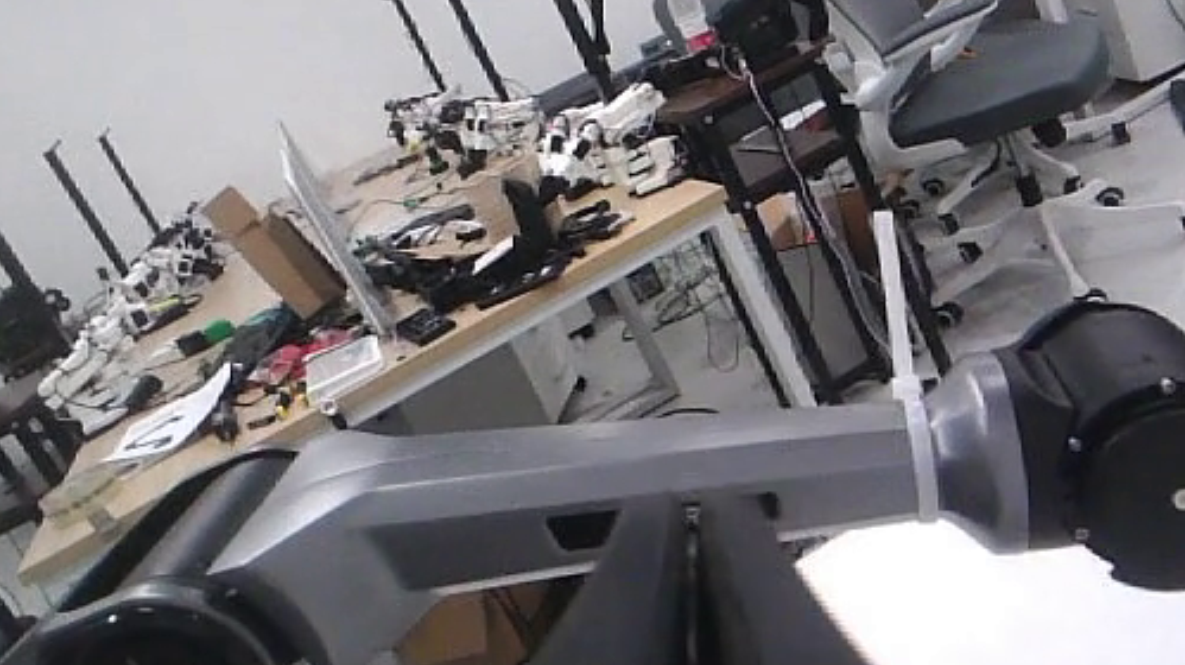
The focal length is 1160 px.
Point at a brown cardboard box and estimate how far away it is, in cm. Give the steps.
Location: (271, 243)
Edge pixels: (219, 194), (328, 303)
Size in pixels = √((328 - 219)² + (303 - 194)²) = 154 px
Physical size ≈ 28.1 cm
Depth = focal length × physical size / size in pixels = 1160 × 28.1 / 154 = 211.7 cm
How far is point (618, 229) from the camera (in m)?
1.970
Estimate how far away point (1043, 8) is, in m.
3.518
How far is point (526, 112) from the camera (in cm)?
313.2
